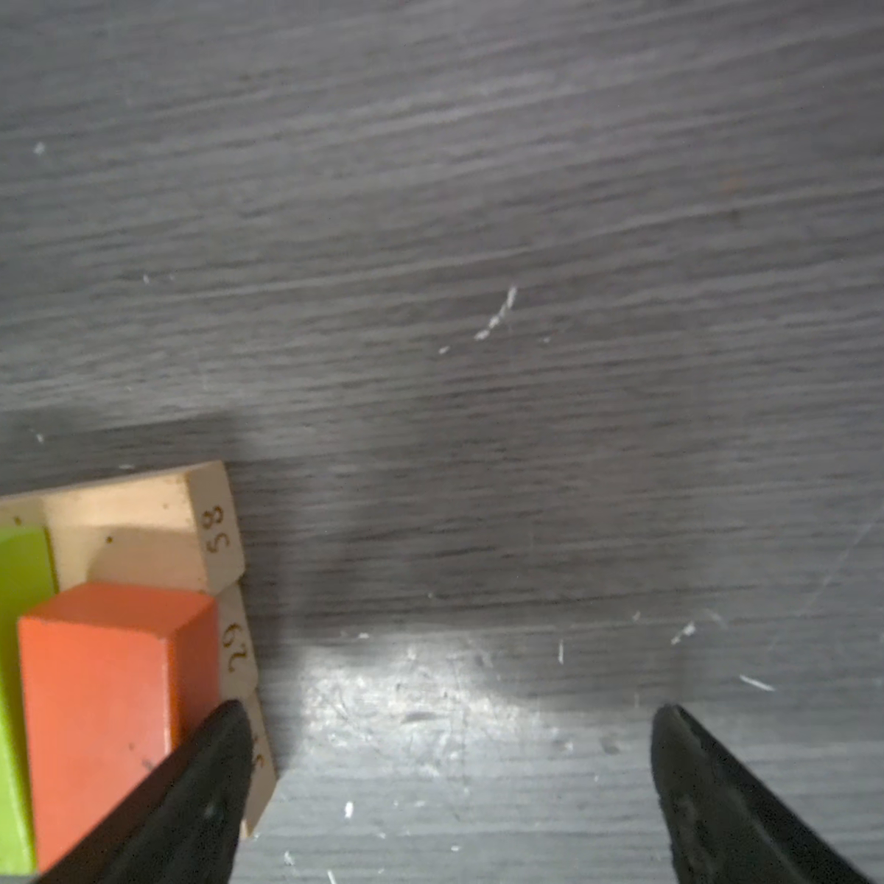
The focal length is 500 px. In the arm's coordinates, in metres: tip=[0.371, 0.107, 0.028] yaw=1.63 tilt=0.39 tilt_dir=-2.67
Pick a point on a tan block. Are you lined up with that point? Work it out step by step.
Tan block: at (267, 765)
Where the gripper would land: (461, 682)
Offset right in the picture ≈ -0.044 m
Offset up in the picture ≈ -0.021 m
Picture right, in the arm's axes = (cos(yaw), sin(yaw)) = (cos(1.63), sin(1.63)) = (-0.059, 0.998)
Picture up, in the arm's axes = (-sin(yaw), cos(yaw)) = (-0.998, -0.059)
Move = offset right × picture right + offset up × picture up = -0.044 × (-0.059, 0.998) + (-0.021) × (-0.998, -0.059) = (0.024, -0.043) m
Target = tip + move = (0.371, 0.107) + (0.024, -0.043) = (0.395, 0.064) m
Length of the move = √(0.024² + (-0.043)²) = 0.049 m
Lined up (within 0.02 m)? 0.049 ≥ 0.02, so no
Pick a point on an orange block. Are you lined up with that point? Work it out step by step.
Orange block: at (120, 661)
Where the gripper would land: (461, 682)
Offset right in the picture ≈ -0.052 m
Offset up in the picture ≈ 0.018 m
Picture right, in the arm's axes = (cos(yaw), sin(yaw)) = (cos(1.63), sin(1.63)) = (-0.059, 0.998)
Picture up, in the arm's axes = (-sin(yaw), cos(yaw)) = (-0.998, -0.059)
Move = offset right × picture right + offset up × picture up = -0.052 × (-0.059, 0.998) + 0.018 × (-0.998, -0.059) = (-0.015, -0.053) m
Target = tip + move = (0.371, 0.107) + (-0.015, -0.053) = (0.356, 0.054) m
Length of the move = √((-0.015)² + (-0.053)²) = 0.055 m
Lined up (within 0.02 m)? 0.055 ≥ 0.02, so no
